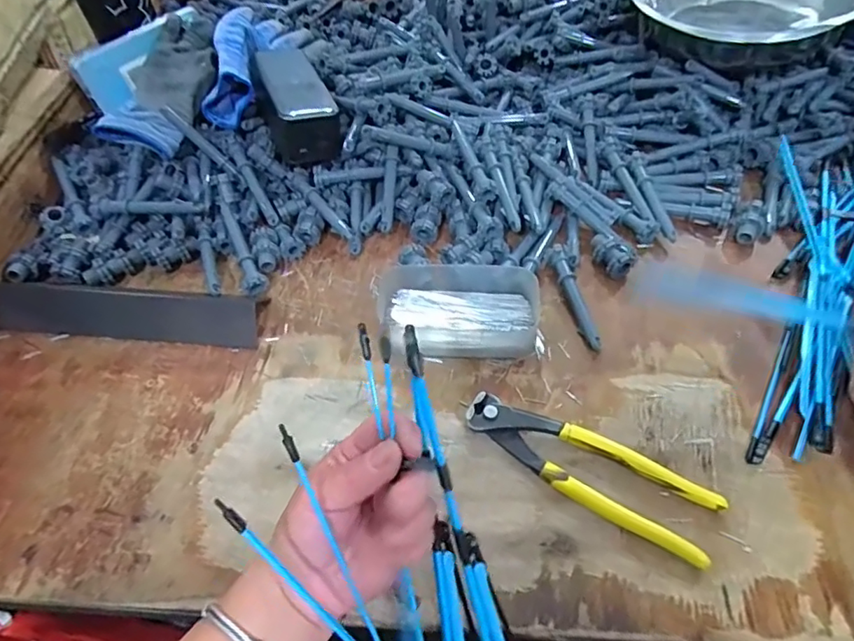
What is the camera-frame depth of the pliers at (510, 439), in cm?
35.8
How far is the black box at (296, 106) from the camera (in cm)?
51.2
